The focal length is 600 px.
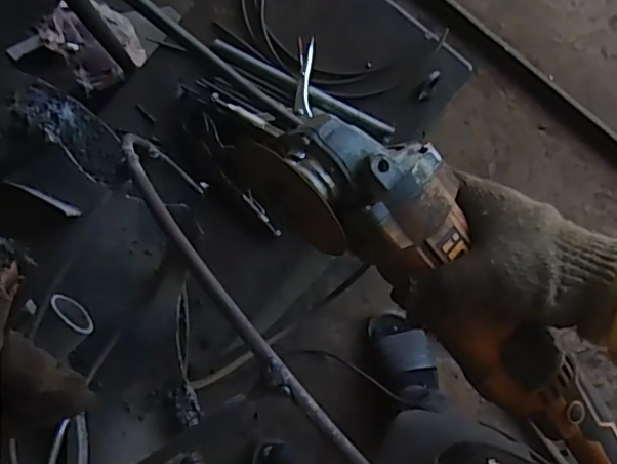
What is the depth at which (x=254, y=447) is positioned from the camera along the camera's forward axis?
1.18 m

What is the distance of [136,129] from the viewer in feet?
2.46

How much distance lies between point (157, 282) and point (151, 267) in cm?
1.1

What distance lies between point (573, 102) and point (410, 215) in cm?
98.3

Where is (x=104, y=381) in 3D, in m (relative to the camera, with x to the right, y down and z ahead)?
(-0.131, 0.096, 0.387)

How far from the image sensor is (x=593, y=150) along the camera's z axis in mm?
1180

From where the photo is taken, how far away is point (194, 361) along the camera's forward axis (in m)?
0.73

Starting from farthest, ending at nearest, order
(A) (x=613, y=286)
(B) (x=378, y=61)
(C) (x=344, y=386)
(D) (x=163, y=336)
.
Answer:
(C) (x=344, y=386) → (B) (x=378, y=61) → (D) (x=163, y=336) → (A) (x=613, y=286)

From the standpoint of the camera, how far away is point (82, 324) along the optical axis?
387 mm

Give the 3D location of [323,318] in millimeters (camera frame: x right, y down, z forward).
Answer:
(29, 171, 1192)

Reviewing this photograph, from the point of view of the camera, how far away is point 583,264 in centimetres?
34.0

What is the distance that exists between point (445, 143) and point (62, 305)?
1000 millimetres

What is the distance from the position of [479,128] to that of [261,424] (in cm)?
74.2

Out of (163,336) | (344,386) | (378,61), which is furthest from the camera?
(344,386)

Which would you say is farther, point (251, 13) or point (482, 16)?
point (482, 16)

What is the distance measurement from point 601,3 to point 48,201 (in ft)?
3.98

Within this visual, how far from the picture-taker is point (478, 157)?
122.5 centimetres

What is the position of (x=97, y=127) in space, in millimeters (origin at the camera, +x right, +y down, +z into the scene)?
(-157, -78, 450)

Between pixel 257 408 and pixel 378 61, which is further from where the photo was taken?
pixel 257 408

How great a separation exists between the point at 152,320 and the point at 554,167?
102.2cm

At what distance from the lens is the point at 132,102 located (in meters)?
0.77

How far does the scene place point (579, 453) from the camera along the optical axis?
1.411ft

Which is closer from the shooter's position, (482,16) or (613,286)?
(613,286)
